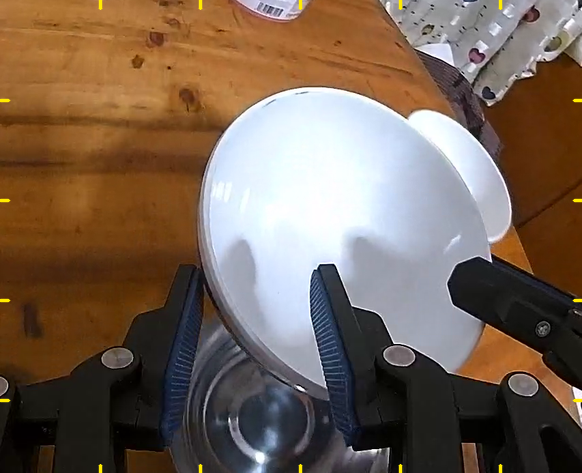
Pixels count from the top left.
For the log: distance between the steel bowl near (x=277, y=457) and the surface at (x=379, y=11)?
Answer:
542 mm
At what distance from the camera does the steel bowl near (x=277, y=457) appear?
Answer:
197 mm
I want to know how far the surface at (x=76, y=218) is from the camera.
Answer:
207 mm
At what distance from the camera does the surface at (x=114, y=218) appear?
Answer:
218 mm
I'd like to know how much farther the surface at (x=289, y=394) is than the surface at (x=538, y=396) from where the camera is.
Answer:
148 mm
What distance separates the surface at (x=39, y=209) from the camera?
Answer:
198 mm
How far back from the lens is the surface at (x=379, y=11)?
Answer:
511 mm
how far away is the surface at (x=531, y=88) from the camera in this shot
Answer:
888 mm
